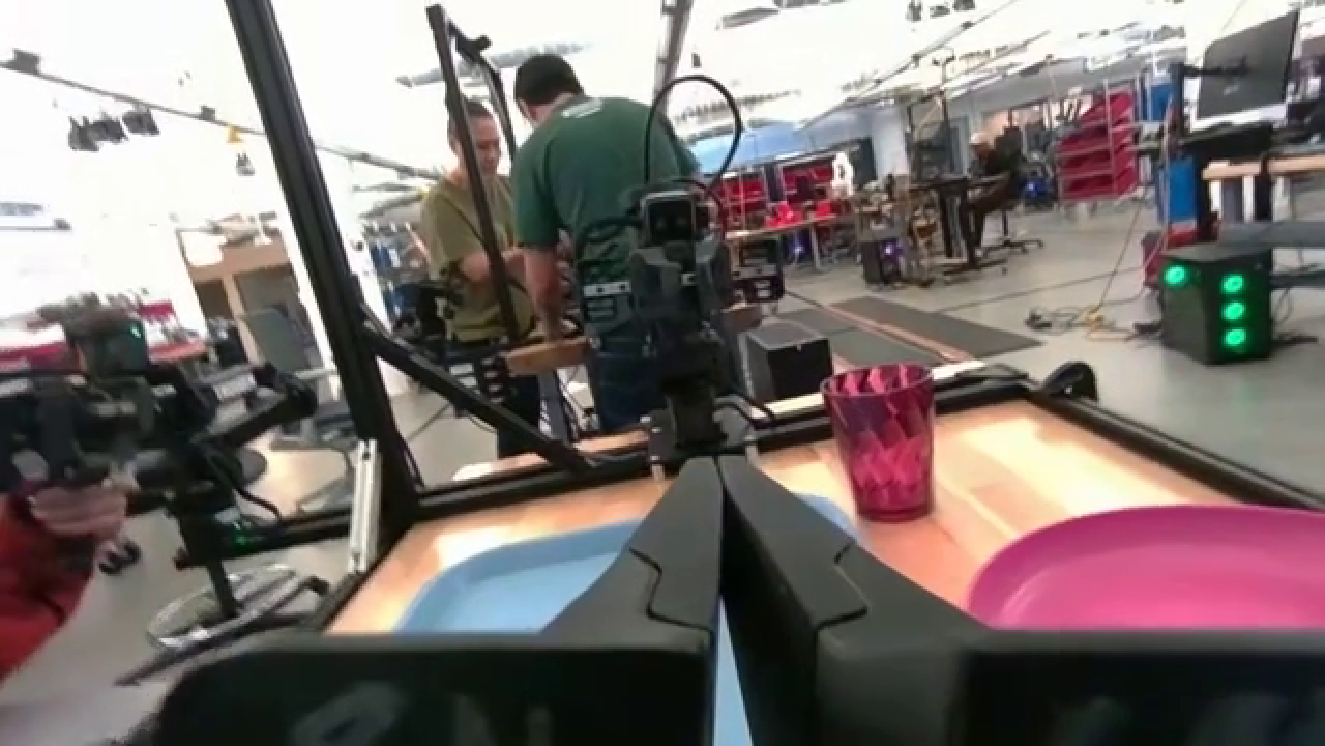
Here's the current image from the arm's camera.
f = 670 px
[request] Judging by the image, how wide do you think the cup is? Give it in millimetres. A rough figure will do. Leave out the unit.
[reply] 74
